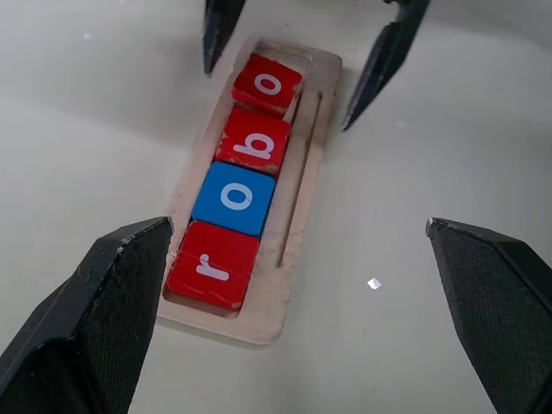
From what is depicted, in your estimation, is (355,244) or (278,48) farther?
(278,48)

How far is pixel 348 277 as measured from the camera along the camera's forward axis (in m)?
0.166

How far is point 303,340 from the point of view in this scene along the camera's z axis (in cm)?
15.2

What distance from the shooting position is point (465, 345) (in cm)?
8.8

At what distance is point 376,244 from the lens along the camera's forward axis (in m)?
0.175

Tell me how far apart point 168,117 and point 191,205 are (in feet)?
0.186

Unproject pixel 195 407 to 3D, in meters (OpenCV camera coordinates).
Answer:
(-0.030, 0.074, 0.137)

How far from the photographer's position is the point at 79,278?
2.60 inches

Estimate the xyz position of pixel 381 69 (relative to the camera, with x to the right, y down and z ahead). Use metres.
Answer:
(0.047, -0.061, 0.167)

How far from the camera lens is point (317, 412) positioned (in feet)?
0.462

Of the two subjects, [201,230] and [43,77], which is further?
[43,77]

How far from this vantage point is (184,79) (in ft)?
0.676

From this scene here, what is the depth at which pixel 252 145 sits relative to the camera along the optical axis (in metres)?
0.180

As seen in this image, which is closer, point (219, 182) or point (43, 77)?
point (219, 182)

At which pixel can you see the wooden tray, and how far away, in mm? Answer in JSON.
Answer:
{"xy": [298, 213], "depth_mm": 174}

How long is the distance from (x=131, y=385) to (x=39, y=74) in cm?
18.8

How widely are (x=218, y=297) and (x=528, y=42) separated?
27.0 centimetres

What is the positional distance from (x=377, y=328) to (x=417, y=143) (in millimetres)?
103
